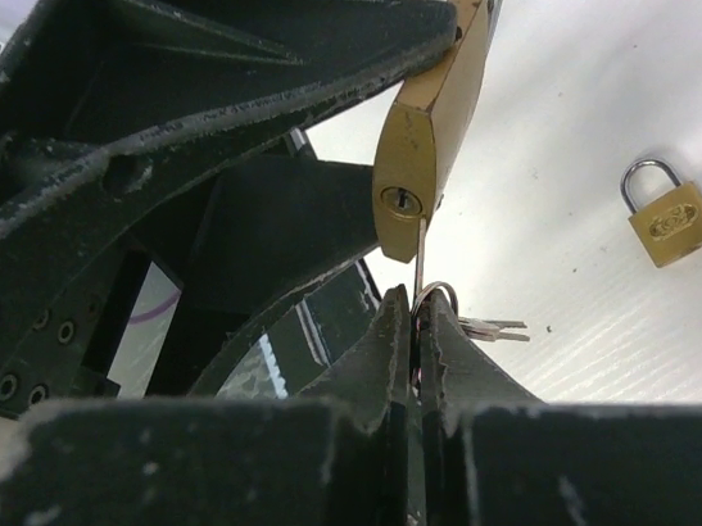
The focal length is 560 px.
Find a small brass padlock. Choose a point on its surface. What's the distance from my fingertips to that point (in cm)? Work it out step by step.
Where the fingertips would meet: at (417, 299), depth ≈ 15.0 cm
Small brass padlock: at (676, 225), depth ≈ 28.3 cm
Ahead = object depth - fingertip depth = 28.3 - 15.0 = 13.3 cm
Right of the fingertips ≈ 13.1 cm
Down from the fingertips ≈ -2.3 cm
Straight-line distance = √(ahead² + right² + down²) = √(13.3² + 13.1² + (-2.3)²) = 18.8 cm
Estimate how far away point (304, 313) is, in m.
0.45
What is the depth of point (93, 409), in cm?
3.4
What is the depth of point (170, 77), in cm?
11.9
